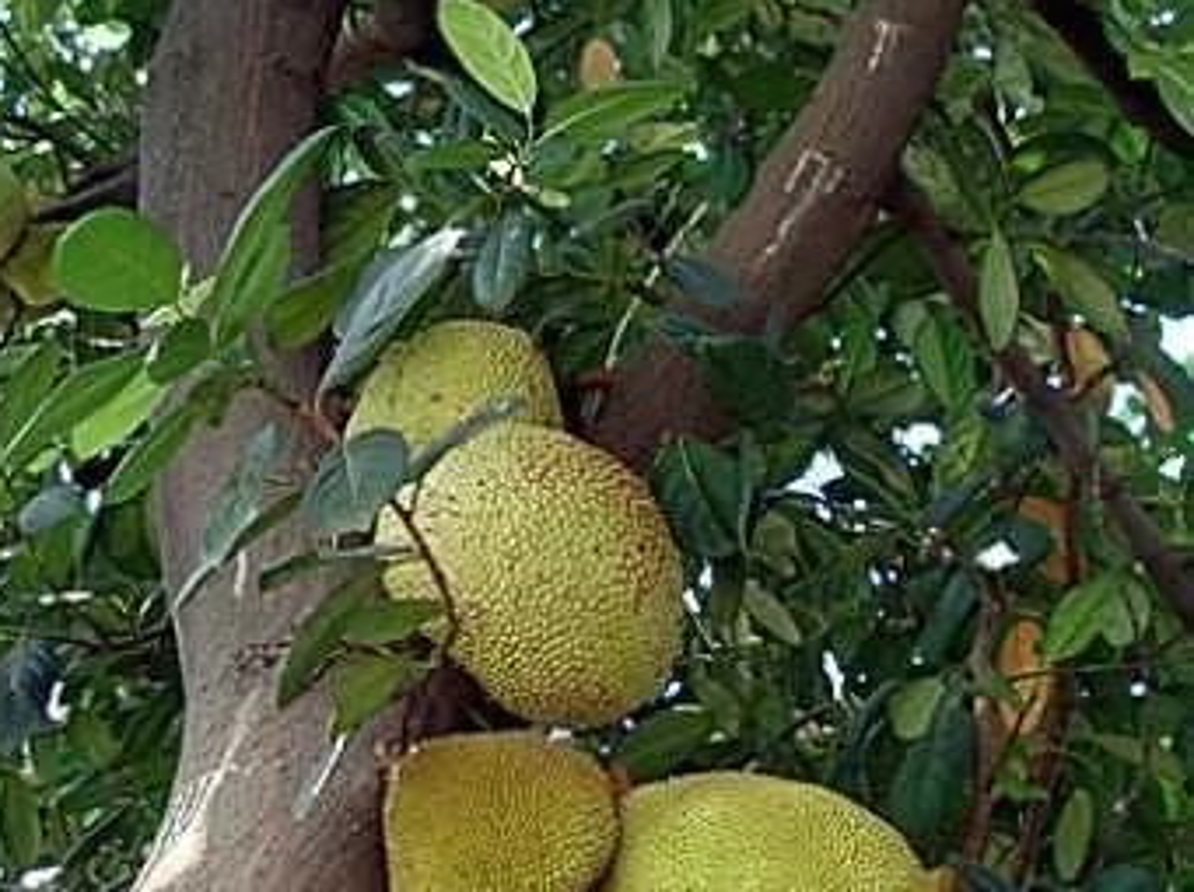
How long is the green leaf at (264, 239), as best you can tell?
about 0.18 meters
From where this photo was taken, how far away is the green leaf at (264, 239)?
about 2.82 meters
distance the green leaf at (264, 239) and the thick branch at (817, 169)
about 0.80 meters
